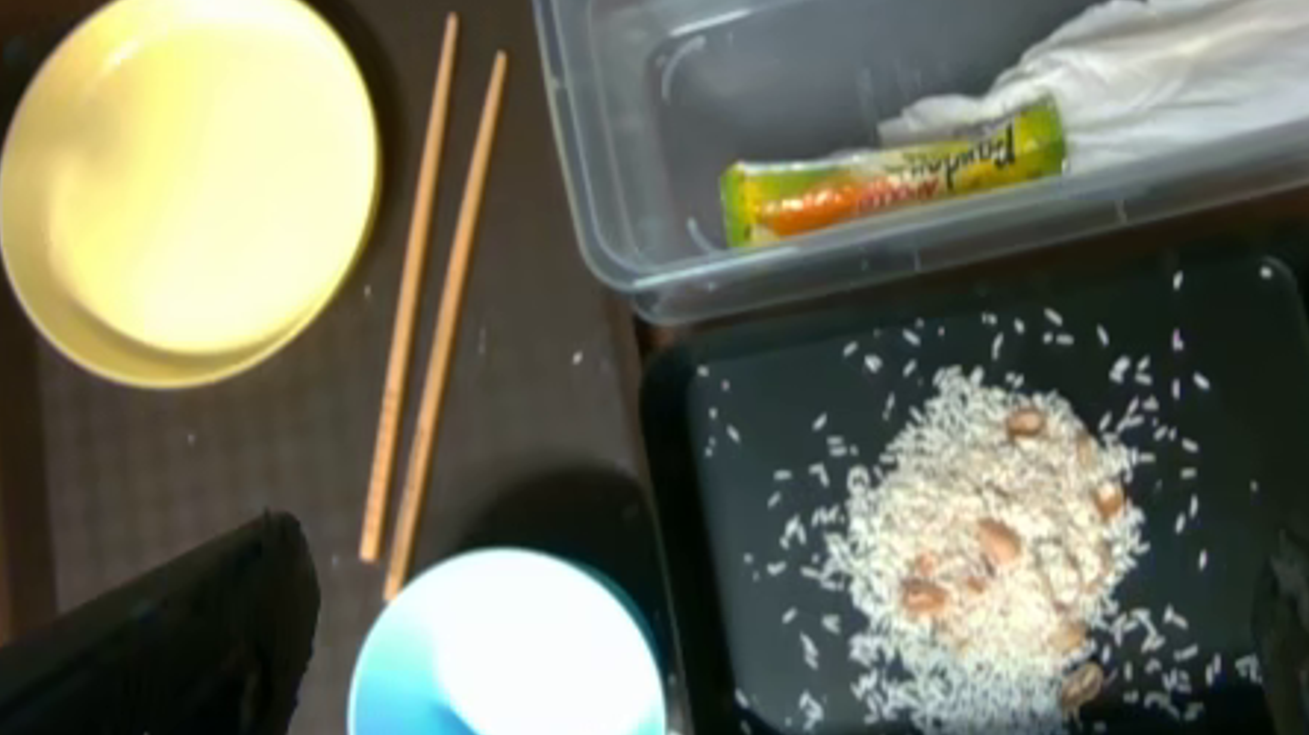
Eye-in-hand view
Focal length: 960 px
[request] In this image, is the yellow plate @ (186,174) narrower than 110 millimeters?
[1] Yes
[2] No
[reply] [2] No
